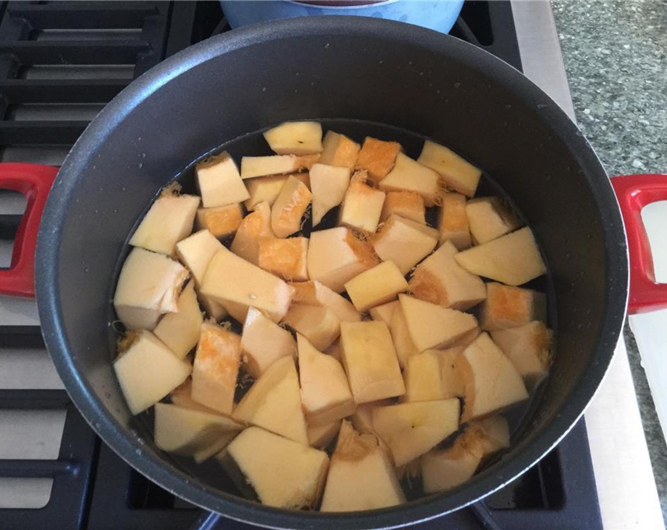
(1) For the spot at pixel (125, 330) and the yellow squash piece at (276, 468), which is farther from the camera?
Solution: The spot at pixel (125, 330)
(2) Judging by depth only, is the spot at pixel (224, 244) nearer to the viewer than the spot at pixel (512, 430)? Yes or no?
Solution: No
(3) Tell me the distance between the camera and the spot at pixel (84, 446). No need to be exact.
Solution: 416 mm
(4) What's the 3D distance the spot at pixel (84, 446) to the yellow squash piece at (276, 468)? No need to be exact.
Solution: 89 mm
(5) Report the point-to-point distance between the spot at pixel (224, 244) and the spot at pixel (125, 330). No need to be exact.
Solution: 71 mm
